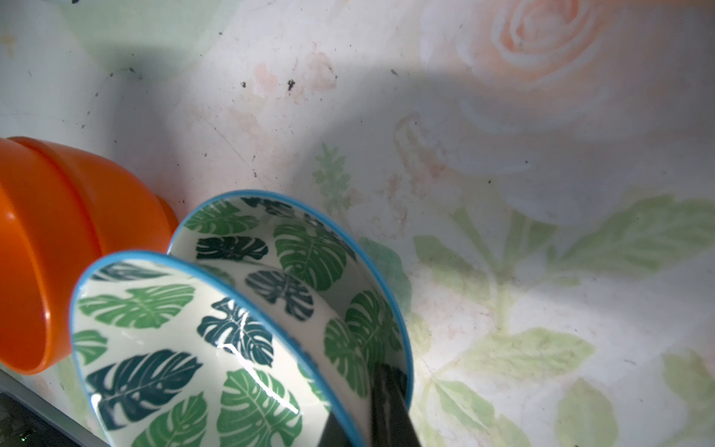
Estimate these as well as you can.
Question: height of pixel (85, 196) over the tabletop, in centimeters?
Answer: about 5.8 cm

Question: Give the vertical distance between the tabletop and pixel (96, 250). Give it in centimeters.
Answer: about 6.1 cm

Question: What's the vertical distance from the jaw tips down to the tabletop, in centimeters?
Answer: about 5.4 cm

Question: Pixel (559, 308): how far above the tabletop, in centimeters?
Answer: about 0.0 cm

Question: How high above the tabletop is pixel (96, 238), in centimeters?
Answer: about 6.0 cm

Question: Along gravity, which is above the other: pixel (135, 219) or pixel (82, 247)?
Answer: pixel (82, 247)

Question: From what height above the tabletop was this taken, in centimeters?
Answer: about 13.3 cm

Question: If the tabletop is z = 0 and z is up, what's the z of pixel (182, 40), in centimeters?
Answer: about 0.0 cm

